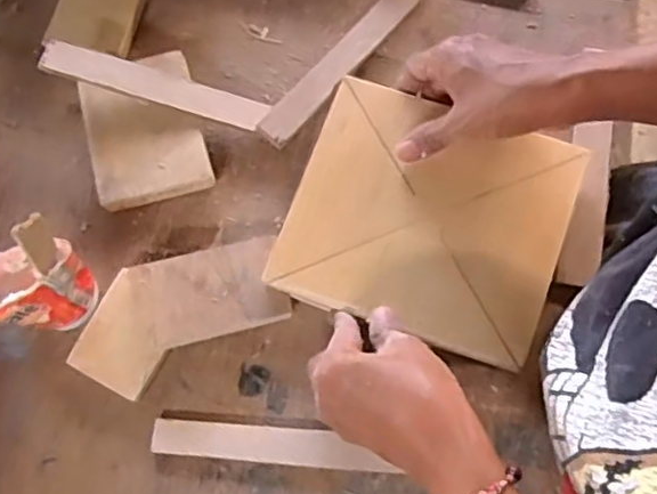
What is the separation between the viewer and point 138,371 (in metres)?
0.437

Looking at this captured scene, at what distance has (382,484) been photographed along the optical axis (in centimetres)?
41.5

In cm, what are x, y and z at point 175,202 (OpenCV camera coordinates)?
(-10.5, -3.0, 47.4)

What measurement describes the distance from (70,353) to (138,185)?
4.57 inches

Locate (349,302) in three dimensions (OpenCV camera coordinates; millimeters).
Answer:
(13, 34, 419)

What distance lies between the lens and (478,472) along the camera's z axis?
1.030ft

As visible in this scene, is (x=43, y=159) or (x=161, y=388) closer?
(x=161, y=388)

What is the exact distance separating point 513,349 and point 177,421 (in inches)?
8.28

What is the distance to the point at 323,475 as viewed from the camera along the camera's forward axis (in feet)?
1.367

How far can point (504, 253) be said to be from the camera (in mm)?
425

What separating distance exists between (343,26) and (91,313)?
0.873 feet

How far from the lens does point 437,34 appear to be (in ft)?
1.618

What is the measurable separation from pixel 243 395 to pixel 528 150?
0.236 metres

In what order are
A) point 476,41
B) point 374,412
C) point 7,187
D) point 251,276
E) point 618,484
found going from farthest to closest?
point 7,187
point 251,276
point 476,41
point 374,412
point 618,484

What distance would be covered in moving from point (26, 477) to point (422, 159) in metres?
0.314

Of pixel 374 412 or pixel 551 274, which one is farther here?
pixel 551 274

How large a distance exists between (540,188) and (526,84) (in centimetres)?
8.6

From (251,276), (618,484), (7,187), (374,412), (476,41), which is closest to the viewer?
(618,484)

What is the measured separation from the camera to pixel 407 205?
1.418ft

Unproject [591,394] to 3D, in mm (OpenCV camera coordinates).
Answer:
(119, 67, 312)

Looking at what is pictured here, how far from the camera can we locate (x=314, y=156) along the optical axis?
0.456 metres

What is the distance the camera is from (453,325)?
412 mm

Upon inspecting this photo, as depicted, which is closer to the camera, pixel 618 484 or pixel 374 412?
pixel 618 484
